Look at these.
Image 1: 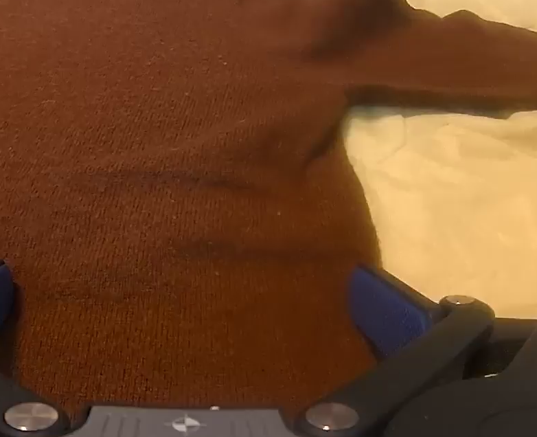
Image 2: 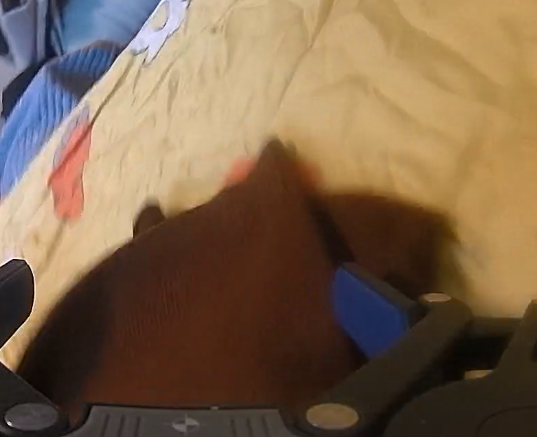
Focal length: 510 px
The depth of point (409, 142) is 18.4 centimeters.
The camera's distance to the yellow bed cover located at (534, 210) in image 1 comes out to 19.5 centimeters.
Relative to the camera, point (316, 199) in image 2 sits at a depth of 20.2 centimeters.
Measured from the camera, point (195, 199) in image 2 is 28.7 centimeters away.
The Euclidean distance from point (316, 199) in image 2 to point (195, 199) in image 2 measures 10.5 centimeters.
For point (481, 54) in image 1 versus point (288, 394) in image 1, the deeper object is point (481, 54) in image 1.
